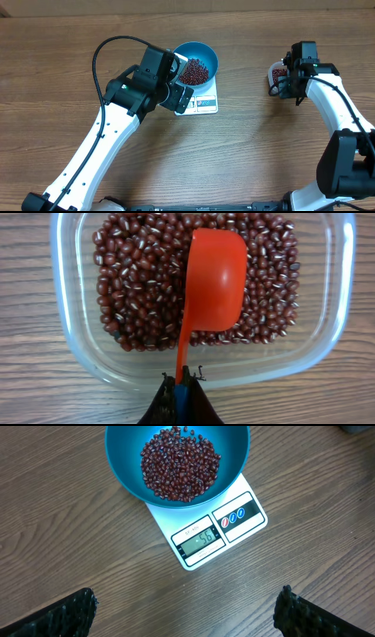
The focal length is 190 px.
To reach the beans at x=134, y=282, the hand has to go left.
